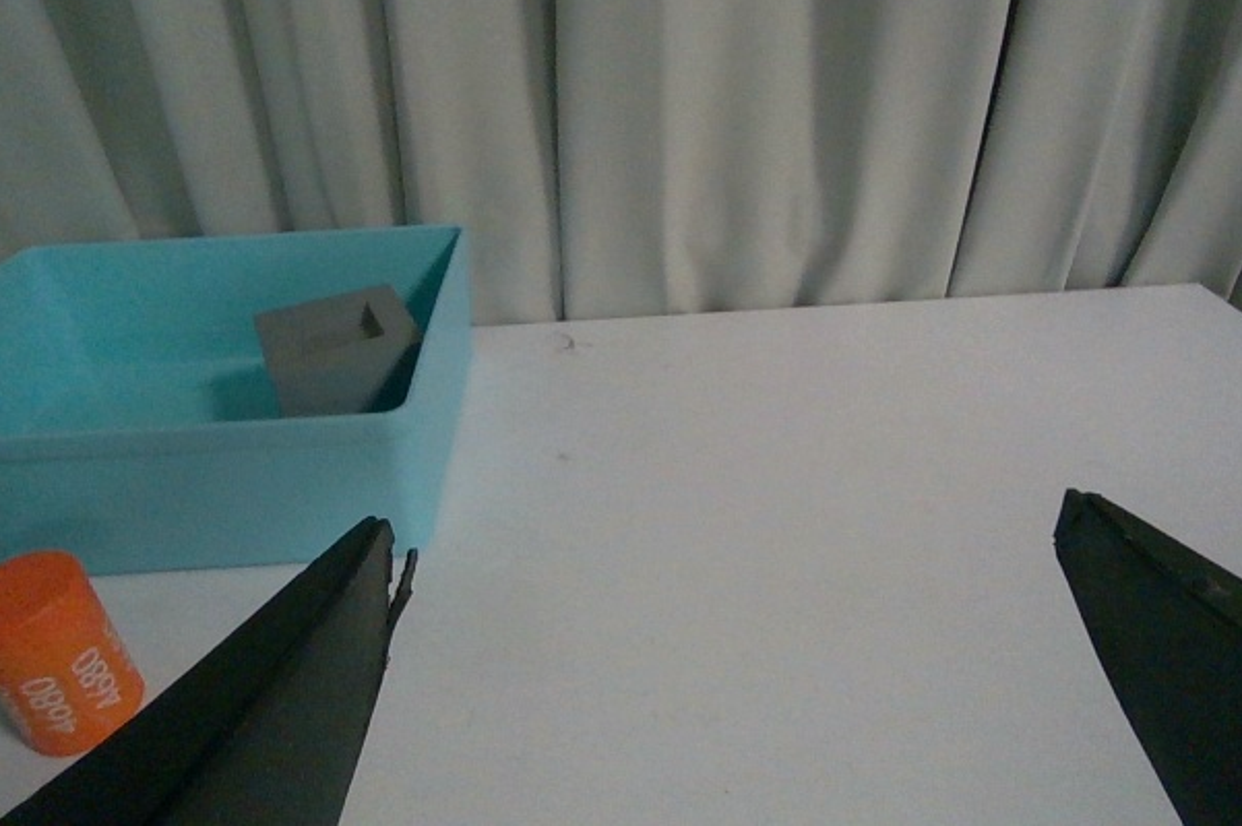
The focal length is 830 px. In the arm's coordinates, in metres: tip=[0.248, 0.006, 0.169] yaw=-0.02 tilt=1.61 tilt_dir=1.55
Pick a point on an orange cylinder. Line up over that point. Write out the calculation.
Orange cylinder: at (40, 639)
Spot straight below the gripper: below the image
Gap right in the image ~ -0.250 m
Gap up in the image ~ 0.157 m
Image right, in the arm's axes = (cos(yaw), sin(yaw)) = (cos(-0.02), sin(-0.02)) = (1.000, -0.020)
Image up, in the arm's axes = (-sin(yaw), cos(yaw)) = (0.020, 1.000)
Move = gap right * image right + gap up * image up = -0.250 * (1.000, -0.020) + 0.157 * (0.020, 1.000) = (-0.247, 0.162) m
New position = tip + move = (0.248, 0.006) + (-0.247, 0.162) = (0.001, 0.168) m
Distance to move = sqrt((-0.247)**2 + 0.162**2) = 0.295 m
Lined up before the move (within 0.02 m)? 0.295 >= 0.02, so no
